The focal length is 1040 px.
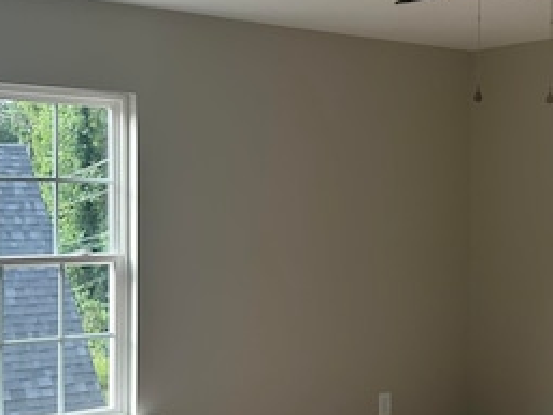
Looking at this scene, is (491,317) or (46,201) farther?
(491,317)

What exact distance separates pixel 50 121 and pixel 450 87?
2.22 m

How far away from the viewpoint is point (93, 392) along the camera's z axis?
4464 millimetres

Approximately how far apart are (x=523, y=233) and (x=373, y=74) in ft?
3.71

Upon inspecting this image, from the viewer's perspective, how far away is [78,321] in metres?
4.42

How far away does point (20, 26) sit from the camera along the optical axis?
417cm

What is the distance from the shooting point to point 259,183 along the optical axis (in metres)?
4.83

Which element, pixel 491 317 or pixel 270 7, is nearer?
pixel 270 7

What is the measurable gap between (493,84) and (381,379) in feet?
5.44

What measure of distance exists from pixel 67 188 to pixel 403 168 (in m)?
1.81

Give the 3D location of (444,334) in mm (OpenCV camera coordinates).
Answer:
(906, 685, 5544)

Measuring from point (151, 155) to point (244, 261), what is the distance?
2.21 ft

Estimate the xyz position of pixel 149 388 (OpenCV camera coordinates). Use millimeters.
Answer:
(-545, 780, 4487)

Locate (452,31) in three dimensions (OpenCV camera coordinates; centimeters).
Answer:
(84, -84, 494)

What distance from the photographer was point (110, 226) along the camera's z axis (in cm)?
449

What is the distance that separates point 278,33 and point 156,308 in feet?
4.61

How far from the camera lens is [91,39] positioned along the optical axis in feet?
14.2

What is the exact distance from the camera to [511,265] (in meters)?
5.39

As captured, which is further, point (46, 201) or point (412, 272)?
point (412, 272)

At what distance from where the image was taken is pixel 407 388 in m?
5.40

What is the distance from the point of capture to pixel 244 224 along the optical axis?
188 inches
